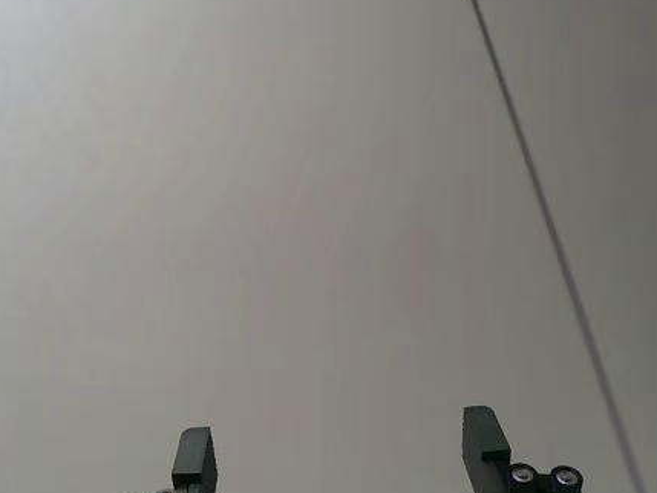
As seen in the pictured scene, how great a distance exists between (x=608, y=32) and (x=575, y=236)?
195mm

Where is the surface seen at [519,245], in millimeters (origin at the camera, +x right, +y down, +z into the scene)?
(158, -1, 503)

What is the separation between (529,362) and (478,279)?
0.08 m

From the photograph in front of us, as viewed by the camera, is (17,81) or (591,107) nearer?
(17,81)

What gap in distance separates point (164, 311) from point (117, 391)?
2.15 inches

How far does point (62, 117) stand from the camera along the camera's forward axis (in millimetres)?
356

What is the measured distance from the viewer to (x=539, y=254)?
1.679ft

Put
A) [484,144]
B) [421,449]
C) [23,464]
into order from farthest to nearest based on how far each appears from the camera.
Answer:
[484,144] → [421,449] → [23,464]

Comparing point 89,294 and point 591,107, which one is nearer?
point 89,294

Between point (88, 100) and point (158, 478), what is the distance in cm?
23.5

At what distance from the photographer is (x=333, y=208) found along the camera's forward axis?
1.417 ft

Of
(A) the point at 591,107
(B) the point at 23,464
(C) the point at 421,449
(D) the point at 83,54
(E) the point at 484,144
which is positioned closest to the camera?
(B) the point at 23,464

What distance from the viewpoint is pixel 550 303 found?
513 millimetres

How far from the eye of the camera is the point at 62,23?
36.0cm

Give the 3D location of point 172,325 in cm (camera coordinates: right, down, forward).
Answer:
(-9.8, 4.9, 37.6)

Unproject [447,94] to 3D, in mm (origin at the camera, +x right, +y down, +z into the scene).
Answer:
(95, -122, 481)

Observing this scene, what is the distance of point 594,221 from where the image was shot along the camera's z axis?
53.9cm

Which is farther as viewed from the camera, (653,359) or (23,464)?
(653,359)

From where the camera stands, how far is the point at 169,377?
373mm

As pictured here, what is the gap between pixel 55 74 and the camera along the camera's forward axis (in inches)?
14.05

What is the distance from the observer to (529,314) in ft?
1.65

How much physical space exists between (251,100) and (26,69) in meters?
0.14

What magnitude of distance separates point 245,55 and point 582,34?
32.0 cm
